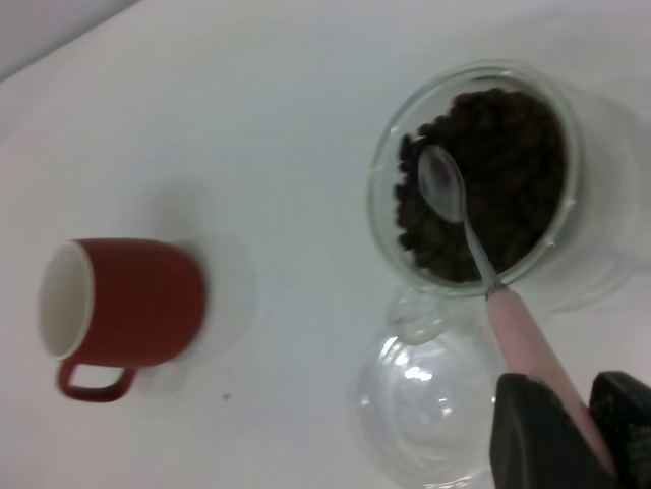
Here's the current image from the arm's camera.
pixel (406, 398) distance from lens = 328 millimeters
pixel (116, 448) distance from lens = 503 millimeters
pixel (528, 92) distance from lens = 226 millimeters
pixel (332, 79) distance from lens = 393 millimeters
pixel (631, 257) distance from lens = 264 millimeters
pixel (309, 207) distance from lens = 393 millimeters
